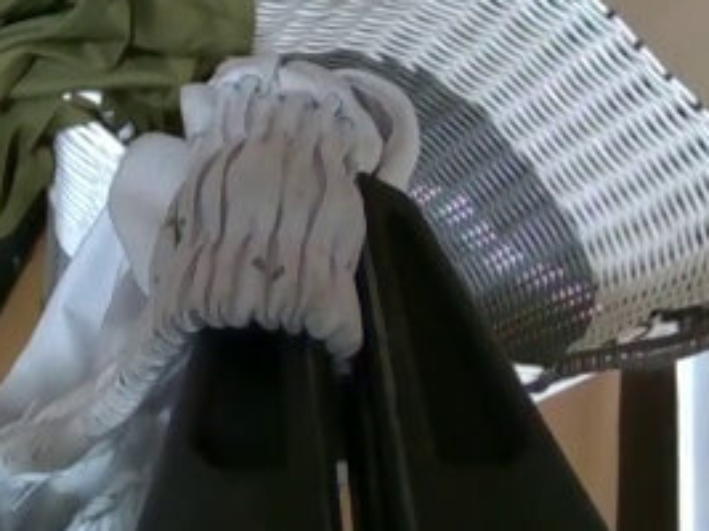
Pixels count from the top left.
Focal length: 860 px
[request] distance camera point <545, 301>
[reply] About 78.3 cm.
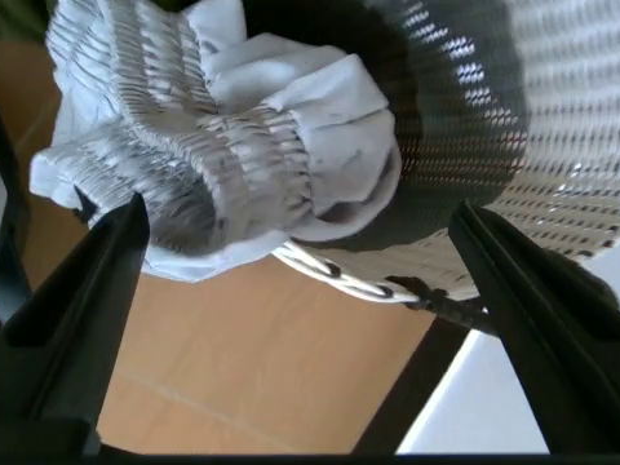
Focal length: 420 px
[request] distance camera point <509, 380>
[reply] About 79.2 cm.
